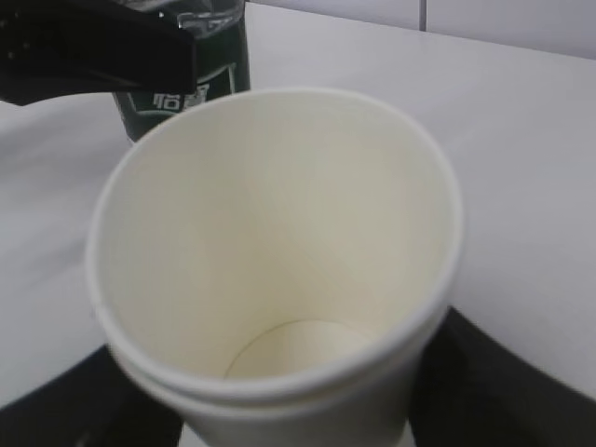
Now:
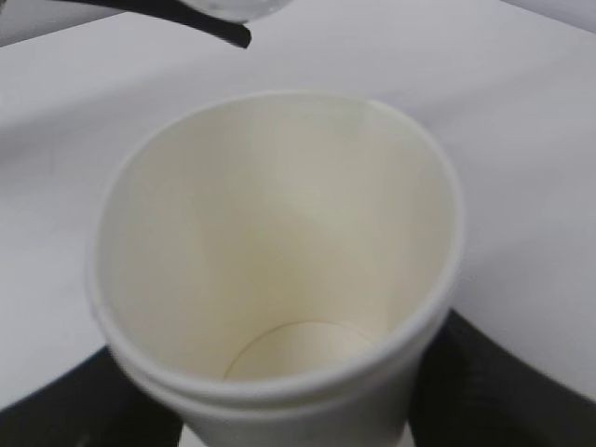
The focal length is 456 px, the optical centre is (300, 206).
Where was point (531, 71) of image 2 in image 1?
[369, 59]
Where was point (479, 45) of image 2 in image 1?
[330, 49]
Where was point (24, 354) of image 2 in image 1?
out of view
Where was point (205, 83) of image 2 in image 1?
[98, 108]
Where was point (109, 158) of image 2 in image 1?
[11, 176]
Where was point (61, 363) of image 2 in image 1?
out of view
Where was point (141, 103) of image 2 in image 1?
[37, 132]
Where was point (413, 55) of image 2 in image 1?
[278, 63]
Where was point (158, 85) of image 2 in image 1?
[53, 116]
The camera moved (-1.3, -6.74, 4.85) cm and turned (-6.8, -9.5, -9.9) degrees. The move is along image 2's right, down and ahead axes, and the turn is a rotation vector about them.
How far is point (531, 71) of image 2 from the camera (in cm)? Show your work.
Match in image 1: (369, 59)
Lens distortion: small
Corrected for the turn = (369, 59) rotated by (6.8, 9.5, 9.9) degrees = (486, 11)
Parallax in y = 11 - 71 = -60 px
Pixels from centre = 11 - 206 = -195 px
Depth = (focal length · move down - pixels from centre · move ahead) / parallax = (456 · (-6.74) - (-195) · 4.85) / (-60) = (-3073.44 - (-945.75)) / (-60) = -2127.69 / (-60) = 35.5 cm
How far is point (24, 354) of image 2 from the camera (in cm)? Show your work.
Match in image 1: out of view, so can't triangulate
Depth ≈ 21.8 cm
